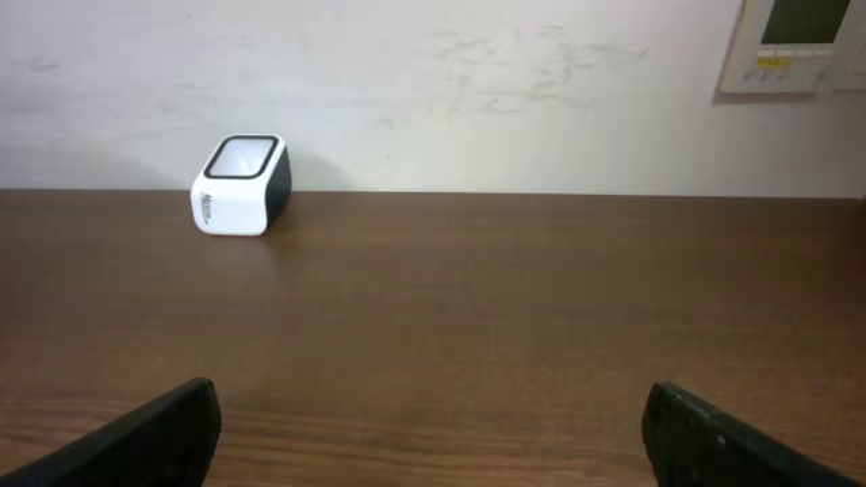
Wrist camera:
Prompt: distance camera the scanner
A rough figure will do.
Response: 20 inches

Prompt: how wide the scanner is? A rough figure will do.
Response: 5 inches

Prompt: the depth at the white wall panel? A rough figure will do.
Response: 20 inches

